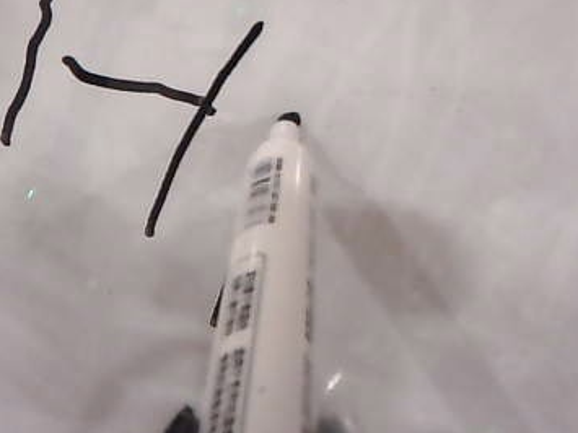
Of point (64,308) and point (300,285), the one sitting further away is point (64,308).
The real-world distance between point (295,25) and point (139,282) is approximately 85 mm.
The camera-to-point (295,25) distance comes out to 171 mm.
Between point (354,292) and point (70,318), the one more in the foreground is point (354,292).
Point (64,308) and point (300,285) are 125 mm apart.
